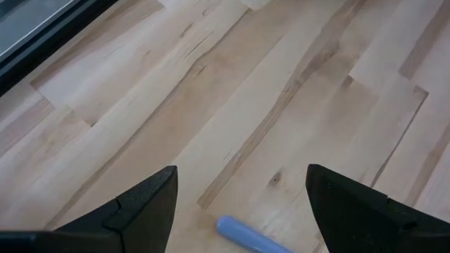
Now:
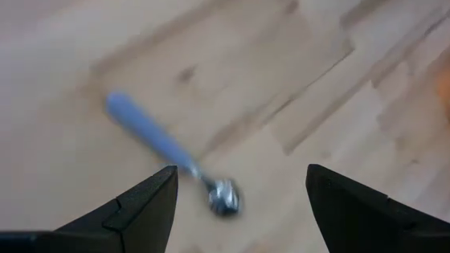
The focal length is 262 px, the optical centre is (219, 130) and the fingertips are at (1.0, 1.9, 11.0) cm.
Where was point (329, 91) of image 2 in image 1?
[419, 144]
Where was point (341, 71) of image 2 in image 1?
[423, 120]
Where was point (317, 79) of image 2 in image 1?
[401, 137]
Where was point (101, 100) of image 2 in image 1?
[212, 227]
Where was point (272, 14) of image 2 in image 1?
[332, 95]
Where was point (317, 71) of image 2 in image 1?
[398, 129]
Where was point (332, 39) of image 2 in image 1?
[400, 93]
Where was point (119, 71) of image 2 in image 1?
[220, 196]
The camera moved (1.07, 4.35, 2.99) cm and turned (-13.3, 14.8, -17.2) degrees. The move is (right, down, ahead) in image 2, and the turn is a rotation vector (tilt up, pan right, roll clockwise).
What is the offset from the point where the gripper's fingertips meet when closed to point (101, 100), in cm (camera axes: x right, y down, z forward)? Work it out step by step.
In image 1: (212, 227)
Lens distortion: small
Corrected for the turn = (212, 227) rotated by (13.3, -14.8, 17.2) degrees = (125, 150)
Disparity in y = 150 − 100 = 50 px
Pixels from centre = 150 − 130 = 20 px
Depth = (focal length × move down − pixels from centre × move ahead) / disparity = (262 × 4.35 − 20 × 2.99) / 50 = (1139.7 − 59.8) / 50 = 1079.9 / 50 = 21.6 cm
Right of the camera = (x − centre x) × depth / focal length = (101 − 219) × 21.6 / 262 = -9.7 cm
Down from the camera = (y − centre y) × depth / focal length = (100 − 130) × 21.6 / 262 = -2.5 cm
Offset = (right, down, depth) − fingertips = (-9.7, -2.5, 21.6) − (1.0, 1.9, 11.0) = (-10.7, -4.4, 10.6) cm
Between the fingers? no
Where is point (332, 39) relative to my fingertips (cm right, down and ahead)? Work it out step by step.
In image 1: (400, 93)
Lens distortion: small
Corrected for the turn = (400, 93) rotated by (13.3, -14.8, 17.2) degrees = (329, 80)
Disparity in y = 80 − 39 = 41 px
Pixels from centre = 80 − 130 = -50 px
Depth = (focal length × move down − pixels from centre × move ahead) / disparity = (262 × 4.35 − (-50) × 2.99) / 41 = (1139.7 − (-149.5)) / 41 = 1289.2 / 41 = 31.4 cm
Right of the camera = (x − centre x) × depth / focal length = (332 − 219) × 31.4 / 262 = 13.5 cm
Down from the camera = (y − centre y) × depth / focal length = (39 − 130) × 31.4 / 262 = -10.9 cm
Offset = (right, down, depth) − fingertips = (13.5, -10.9, 31.4) − (1.0, 1.9, 11.0) = (12.5, -12.8, 20.4) cm
Between the fingers? no
